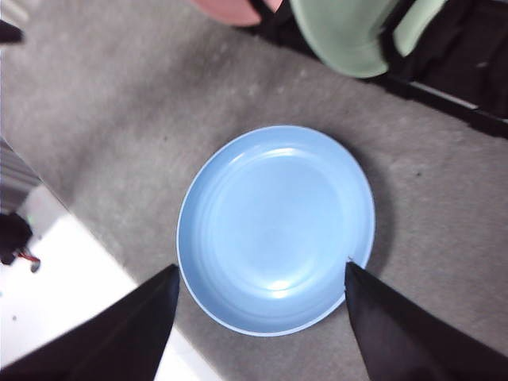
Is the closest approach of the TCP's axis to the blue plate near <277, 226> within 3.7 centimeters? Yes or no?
No
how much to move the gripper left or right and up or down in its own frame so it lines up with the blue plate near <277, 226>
Right by 1.6 centimeters, down by 8.9 centimeters
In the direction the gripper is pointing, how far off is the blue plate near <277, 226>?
21.1 centimeters
